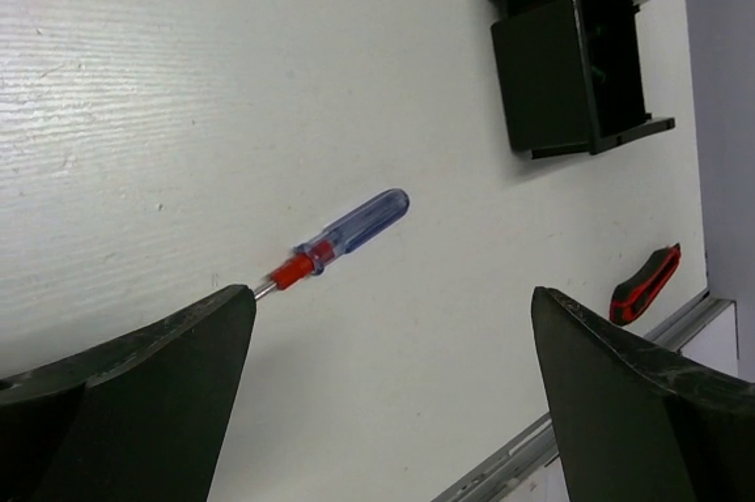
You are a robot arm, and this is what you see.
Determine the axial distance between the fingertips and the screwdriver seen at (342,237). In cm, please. 10.9 cm
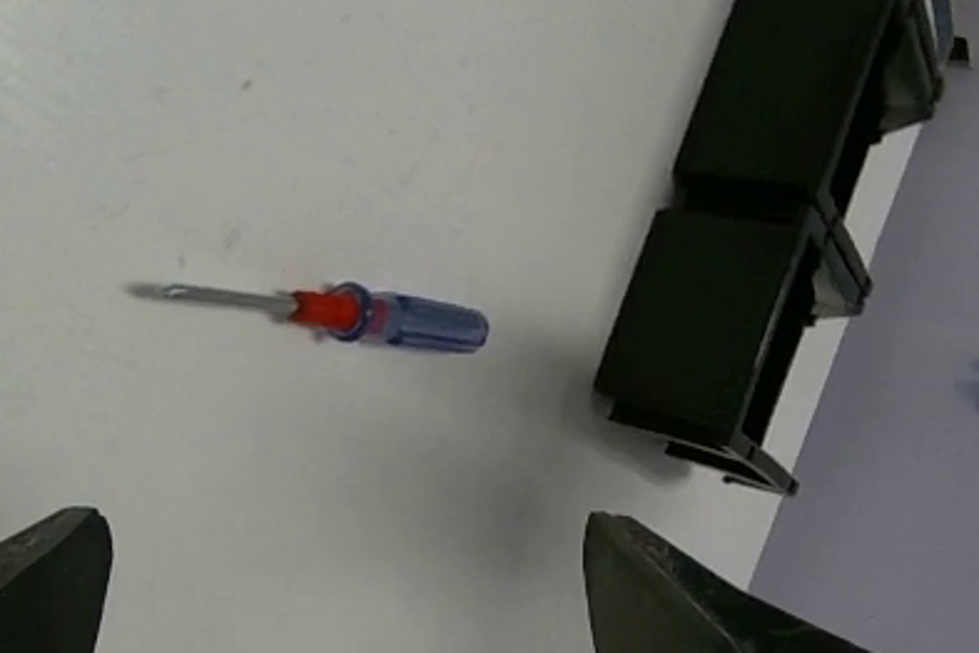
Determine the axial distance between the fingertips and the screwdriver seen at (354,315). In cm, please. 15.5 cm
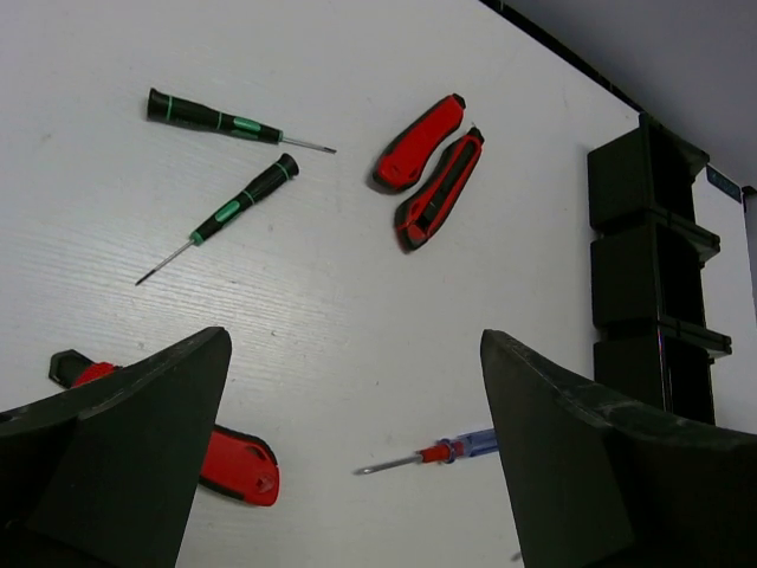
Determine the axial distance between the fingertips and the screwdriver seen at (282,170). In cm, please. 21.3 cm
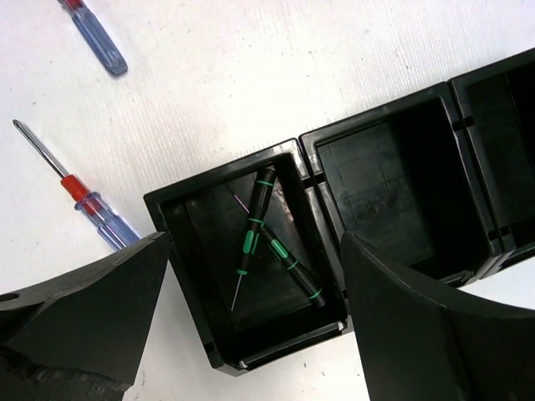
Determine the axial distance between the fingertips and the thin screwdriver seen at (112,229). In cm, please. 8.9 cm
